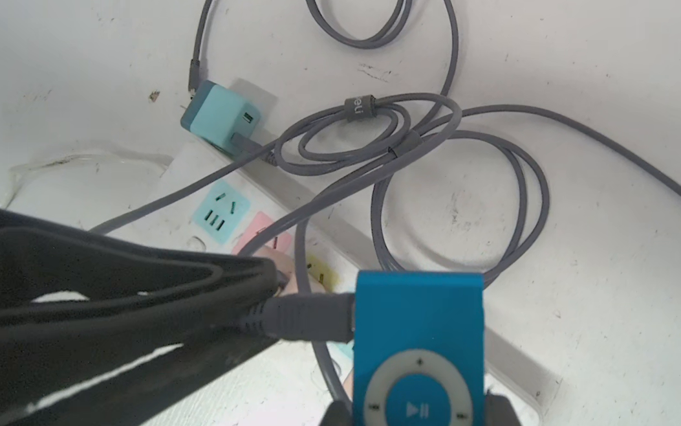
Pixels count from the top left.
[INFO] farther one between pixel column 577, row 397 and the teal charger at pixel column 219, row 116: The teal charger at pixel column 219, row 116.
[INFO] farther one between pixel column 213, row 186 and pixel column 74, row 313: Pixel column 213, row 186.
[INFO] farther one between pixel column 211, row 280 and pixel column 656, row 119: Pixel column 656, row 119.
